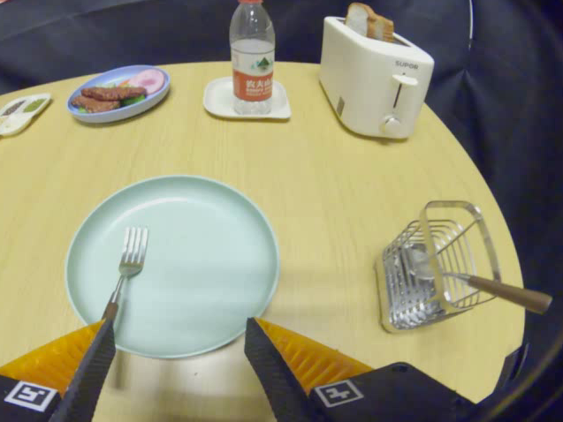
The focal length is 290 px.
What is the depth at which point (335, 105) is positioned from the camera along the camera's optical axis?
1.453 feet

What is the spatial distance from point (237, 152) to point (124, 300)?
25.7 cm

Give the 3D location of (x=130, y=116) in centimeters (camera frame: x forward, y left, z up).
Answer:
(40.6, 24.4, 18.6)

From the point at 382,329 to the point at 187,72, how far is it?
62.2 centimetres

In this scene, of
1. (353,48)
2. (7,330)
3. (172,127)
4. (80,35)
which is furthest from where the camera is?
(80,35)

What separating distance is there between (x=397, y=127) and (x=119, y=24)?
2.281 ft

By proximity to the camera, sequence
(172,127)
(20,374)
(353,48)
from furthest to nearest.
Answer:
1. (172,127)
2. (353,48)
3. (20,374)

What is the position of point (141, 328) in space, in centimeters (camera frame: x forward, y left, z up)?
(21.1, 11.5, -12.4)

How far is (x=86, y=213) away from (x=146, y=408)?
10.32 inches

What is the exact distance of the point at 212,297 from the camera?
24.5cm

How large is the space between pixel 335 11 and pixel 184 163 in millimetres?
651

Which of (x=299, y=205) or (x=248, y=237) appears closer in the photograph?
(x=248, y=237)

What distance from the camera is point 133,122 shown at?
0.398 metres

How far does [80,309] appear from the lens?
19.4cm

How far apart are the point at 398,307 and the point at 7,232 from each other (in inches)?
18.09

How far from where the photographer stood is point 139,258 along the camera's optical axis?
0.826 ft

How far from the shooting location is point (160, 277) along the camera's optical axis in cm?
24.7

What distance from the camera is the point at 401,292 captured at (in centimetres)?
24.2

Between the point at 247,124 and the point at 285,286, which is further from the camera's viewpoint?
the point at 247,124

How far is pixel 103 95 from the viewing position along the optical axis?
38.8cm

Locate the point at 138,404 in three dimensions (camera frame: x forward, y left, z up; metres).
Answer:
(0.167, 0.100, -0.198)

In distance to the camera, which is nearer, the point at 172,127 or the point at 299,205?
the point at 299,205

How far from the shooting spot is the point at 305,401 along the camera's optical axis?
76 millimetres
